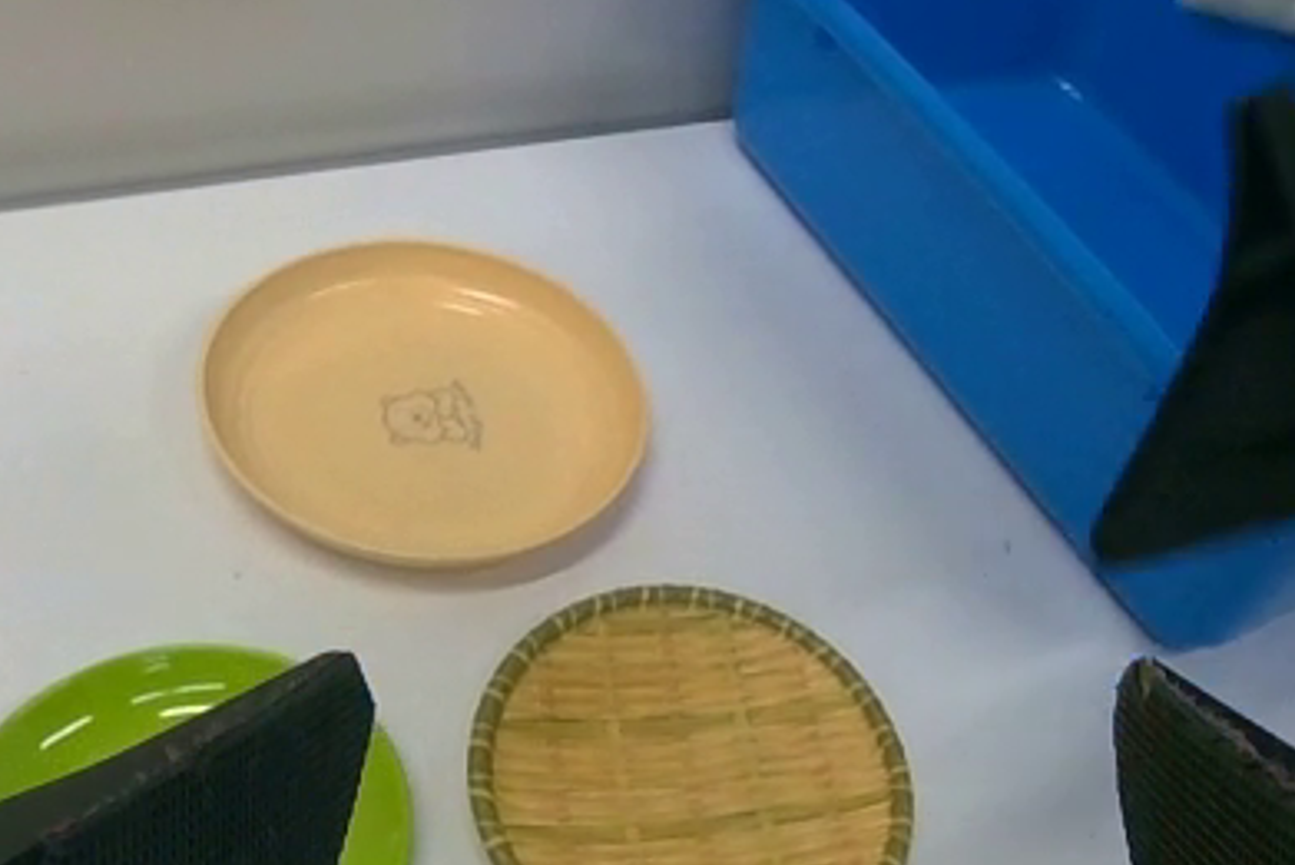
Is the orange plate at pixel x=428, y=405 too wide to be grasped by fingers that can open only to 30 centimetres? (yes/no) -> No.
Which horizontal direction does the orange plate at pixel x=428, y=405 take toward the plastic bin at pixel x=1038, y=24 in this image, right or left? -> right
Depth from the camera, the orange plate at pixel x=428, y=405 as reference: is the plastic bin at pixel x=1038, y=24 farther or closer? -> farther
Starting at the orange plate at pixel x=428, y=405 in the picture, would you move down or up to reach the plastic bin at pixel x=1038, y=24? -> up
